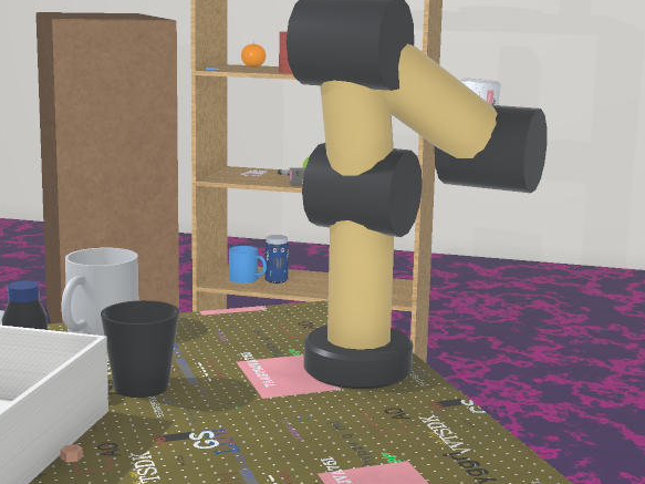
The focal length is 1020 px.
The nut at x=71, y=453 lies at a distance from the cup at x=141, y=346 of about 14.7 centimetres.
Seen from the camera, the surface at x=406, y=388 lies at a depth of 104.9 centimetres.
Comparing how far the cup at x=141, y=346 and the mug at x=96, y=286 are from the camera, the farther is the mug.
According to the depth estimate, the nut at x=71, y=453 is 87.2 centimetres from the camera.
